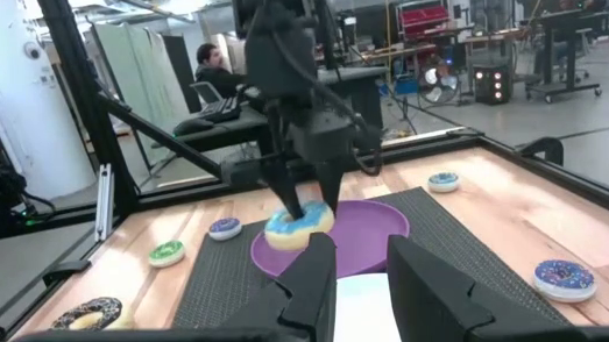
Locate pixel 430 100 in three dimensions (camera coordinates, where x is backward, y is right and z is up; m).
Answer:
(-3.782, 1.266, 0.704)

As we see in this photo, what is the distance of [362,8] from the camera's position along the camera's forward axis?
139.72 inches

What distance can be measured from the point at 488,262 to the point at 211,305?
1.003ft

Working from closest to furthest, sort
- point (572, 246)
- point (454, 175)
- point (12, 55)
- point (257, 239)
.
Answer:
point (572, 246), point (257, 239), point (454, 175), point (12, 55)

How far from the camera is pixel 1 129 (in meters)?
2.989

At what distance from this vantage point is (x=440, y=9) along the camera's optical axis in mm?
3687

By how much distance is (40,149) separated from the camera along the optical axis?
3.211 metres

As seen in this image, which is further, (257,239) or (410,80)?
(410,80)

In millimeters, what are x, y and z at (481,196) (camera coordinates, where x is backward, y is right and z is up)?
(-545, 261, -37)

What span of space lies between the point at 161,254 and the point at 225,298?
16.3 centimetres

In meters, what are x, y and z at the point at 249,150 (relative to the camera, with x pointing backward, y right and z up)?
(-1.199, -0.168, 0.062)

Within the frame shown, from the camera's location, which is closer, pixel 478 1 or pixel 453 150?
pixel 453 150

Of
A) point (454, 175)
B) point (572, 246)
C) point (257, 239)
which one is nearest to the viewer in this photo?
point (572, 246)

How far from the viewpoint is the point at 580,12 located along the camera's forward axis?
355.6cm

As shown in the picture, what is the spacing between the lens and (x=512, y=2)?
11.867ft

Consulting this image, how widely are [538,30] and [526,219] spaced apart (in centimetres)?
404.3

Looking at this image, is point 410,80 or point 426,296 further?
point 410,80

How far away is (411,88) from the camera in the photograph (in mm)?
3795

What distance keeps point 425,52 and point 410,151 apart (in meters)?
3.302

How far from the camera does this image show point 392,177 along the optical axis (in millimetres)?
691

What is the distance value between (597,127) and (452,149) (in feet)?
9.406

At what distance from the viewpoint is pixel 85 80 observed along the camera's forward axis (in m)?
0.699

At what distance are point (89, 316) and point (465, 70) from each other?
4013mm
